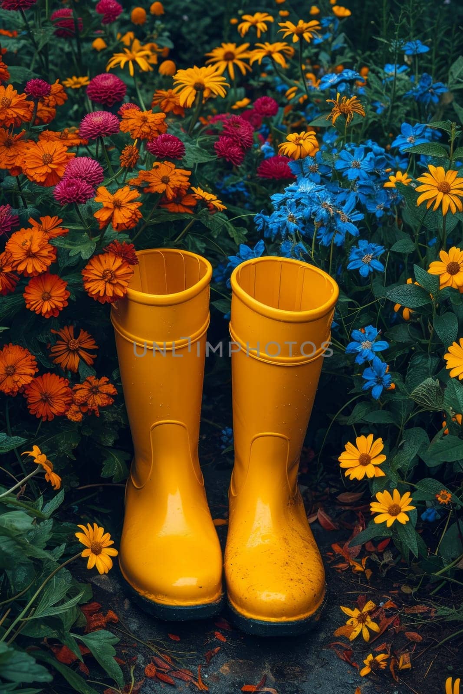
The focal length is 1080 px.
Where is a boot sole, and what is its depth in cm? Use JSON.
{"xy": [175, 609], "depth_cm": 108.1}
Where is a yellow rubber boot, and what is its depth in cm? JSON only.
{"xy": [275, 443], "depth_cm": 113.4}
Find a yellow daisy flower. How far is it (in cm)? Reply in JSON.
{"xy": [198, 84], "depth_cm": 122.6}
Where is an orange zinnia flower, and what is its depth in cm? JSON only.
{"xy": [164, 180], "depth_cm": 113.2}
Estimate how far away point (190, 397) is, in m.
1.159
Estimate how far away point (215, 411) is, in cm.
139.8
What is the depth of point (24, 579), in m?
0.999
